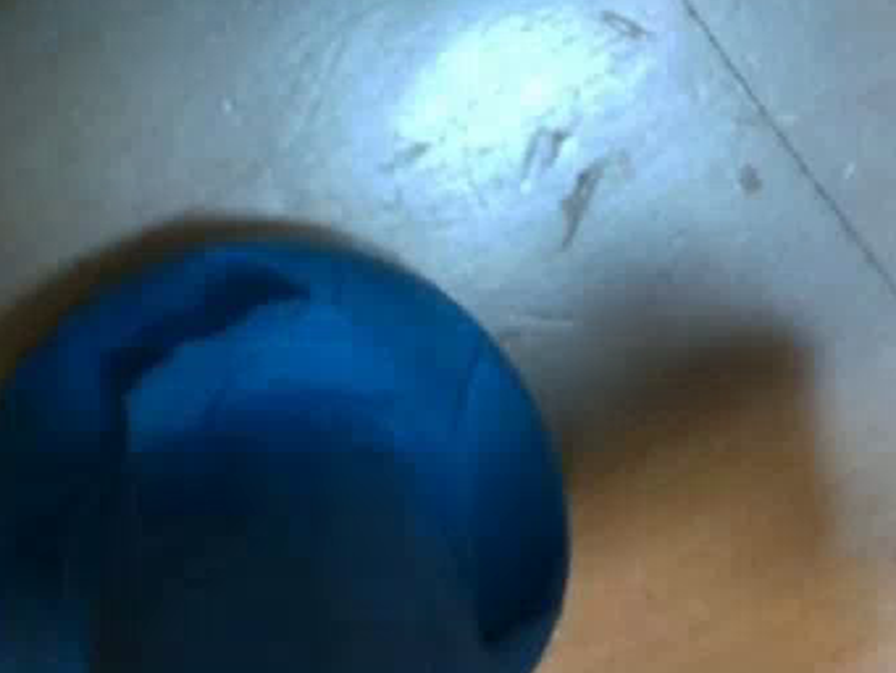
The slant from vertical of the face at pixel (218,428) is 24°.
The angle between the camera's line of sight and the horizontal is 73°.
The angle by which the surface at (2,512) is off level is 36°.
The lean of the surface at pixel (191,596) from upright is 3°.
